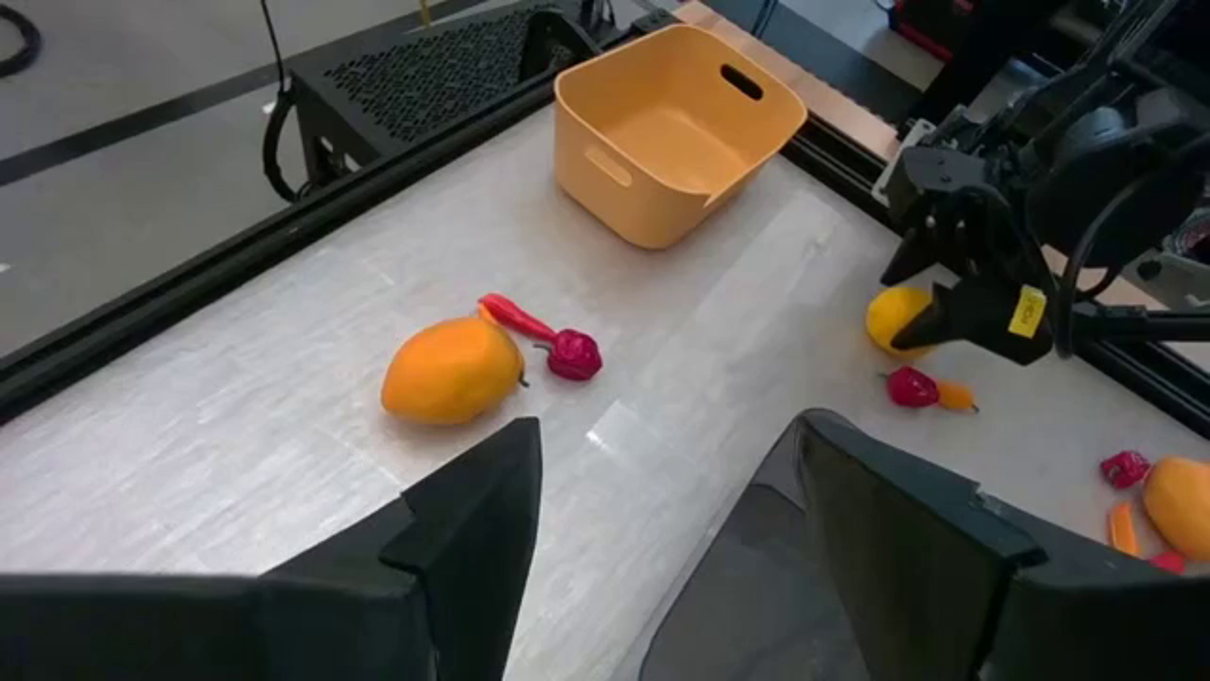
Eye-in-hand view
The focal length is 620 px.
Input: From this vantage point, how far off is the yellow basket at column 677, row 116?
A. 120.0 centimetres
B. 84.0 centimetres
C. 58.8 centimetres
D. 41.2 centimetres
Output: C. 58.8 centimetres
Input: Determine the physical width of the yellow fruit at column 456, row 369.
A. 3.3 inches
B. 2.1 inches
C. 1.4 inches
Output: B. 2.1 inches
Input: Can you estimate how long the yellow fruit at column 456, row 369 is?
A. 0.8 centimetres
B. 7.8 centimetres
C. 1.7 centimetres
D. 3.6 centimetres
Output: B. 7.8 centimetres
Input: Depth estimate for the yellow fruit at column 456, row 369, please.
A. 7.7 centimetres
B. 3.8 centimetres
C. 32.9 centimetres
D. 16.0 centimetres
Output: C. 32.9 centimetres
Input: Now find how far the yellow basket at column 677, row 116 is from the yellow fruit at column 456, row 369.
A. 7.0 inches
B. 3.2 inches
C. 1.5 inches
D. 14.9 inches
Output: D. 14.9 inches
